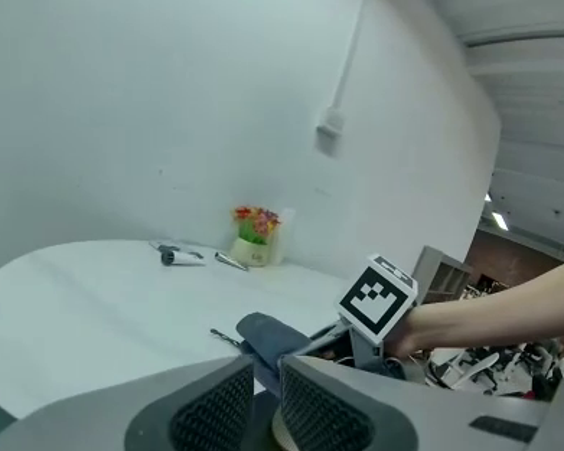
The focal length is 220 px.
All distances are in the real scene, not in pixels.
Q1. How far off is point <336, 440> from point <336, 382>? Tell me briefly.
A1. Straight-line distance, point <336, 382> to point <336, 440>: 2 centimetres.

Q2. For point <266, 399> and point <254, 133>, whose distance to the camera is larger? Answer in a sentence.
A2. For point <266, 399> versus point <254, 133>, the deeper object is point <254, 133>.

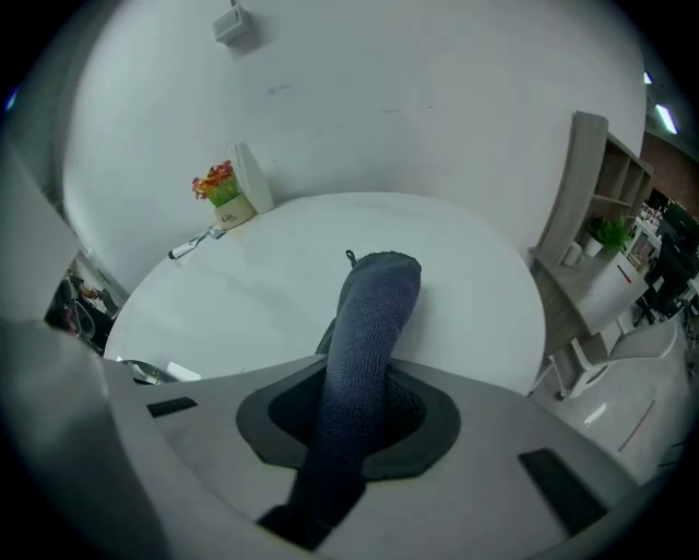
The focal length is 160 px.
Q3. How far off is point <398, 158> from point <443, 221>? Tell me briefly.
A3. Straight-line distance, point <443, 221> to point <398, 158>: 28 centimetres.

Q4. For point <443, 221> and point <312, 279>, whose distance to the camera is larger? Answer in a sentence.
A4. For point <443, 221> versus point <312, 279>, the deeper object is point <443, 221>.

